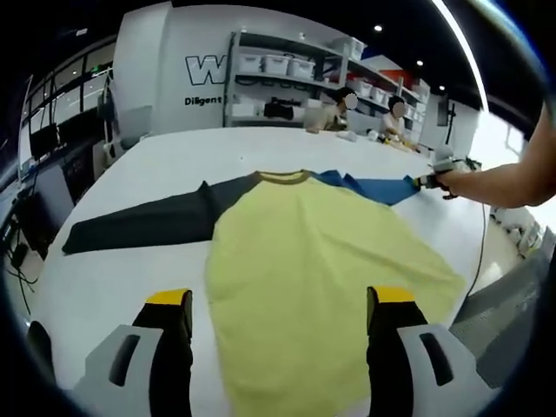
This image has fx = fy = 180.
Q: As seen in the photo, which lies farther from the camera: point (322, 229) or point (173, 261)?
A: point (322, 229)
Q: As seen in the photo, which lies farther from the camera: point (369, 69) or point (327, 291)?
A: point (369, 69)
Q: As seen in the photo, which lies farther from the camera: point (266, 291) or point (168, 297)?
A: point (266, 291)
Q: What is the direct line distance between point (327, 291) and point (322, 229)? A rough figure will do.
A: around 11 cm
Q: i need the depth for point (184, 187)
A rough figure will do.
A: around 35 cm
